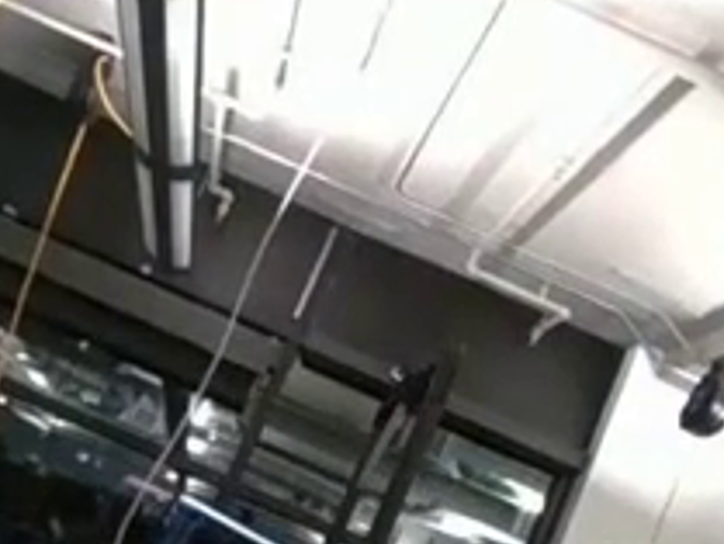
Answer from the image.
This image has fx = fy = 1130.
which is nearer, the spot at pixel (417, 77) or the spot at pixel (119, 372)
(1) the spot at pixel (417, 77)
(2) the spot at pixel (119, 372)
1
What's the distance from my viewpoint to the spot at pixel (258, 12)?
(1) 7.35 m
(2) 1.22 m
(3) 4.03 m
(4) 2.22 m
3
Please tell me the depth of the spot at pixel (168, 396) as seen from the camera.
(1) 5.02 m
(2) 8.86 m
1
Camera-to-spot at pixel (555, 469) range?
(1) 1.49 m
(2) 2.79 m
(3) 5.23 m
3
From the spot at pixel (119, 372), how far is the spot at pixel (646, 240)?
(1) 2.32 m
(2) 3.62 m
1
